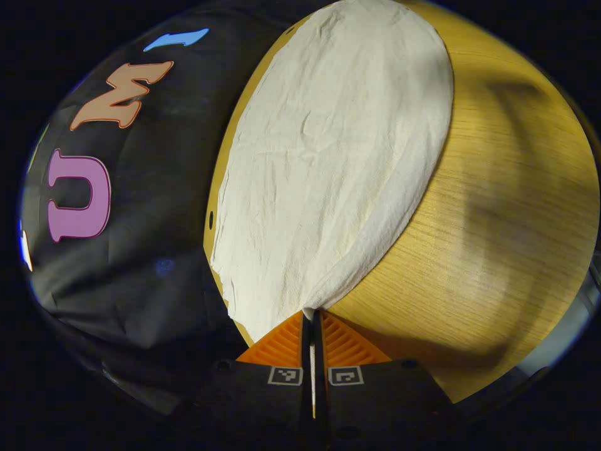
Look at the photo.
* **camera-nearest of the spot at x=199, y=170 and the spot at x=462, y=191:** spot at x=462, y=191
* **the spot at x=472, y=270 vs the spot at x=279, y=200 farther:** spot at x=279, y=200
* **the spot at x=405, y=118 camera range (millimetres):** 86
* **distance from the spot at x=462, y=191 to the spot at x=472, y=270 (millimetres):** 40
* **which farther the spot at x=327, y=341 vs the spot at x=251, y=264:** spot at x=251, y=264
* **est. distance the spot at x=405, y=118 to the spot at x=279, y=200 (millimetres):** 134
